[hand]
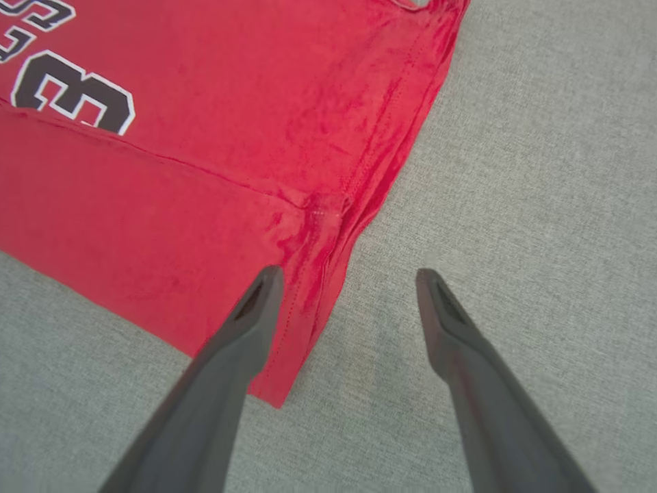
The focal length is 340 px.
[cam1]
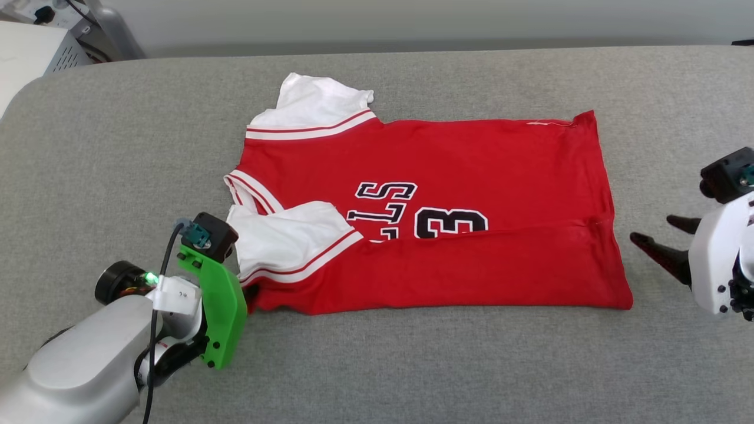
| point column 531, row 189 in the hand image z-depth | 18cm. |
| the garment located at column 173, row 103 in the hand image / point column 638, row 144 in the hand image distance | 27cm. |
